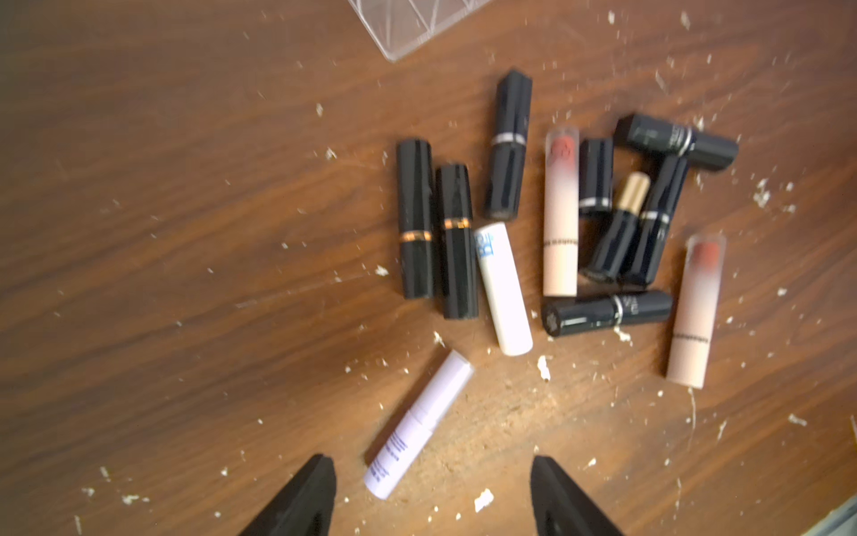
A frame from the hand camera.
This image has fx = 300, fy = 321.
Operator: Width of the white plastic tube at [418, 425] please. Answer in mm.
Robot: roughly 17 mm
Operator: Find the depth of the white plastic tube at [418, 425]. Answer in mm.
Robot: roughly 163 mm
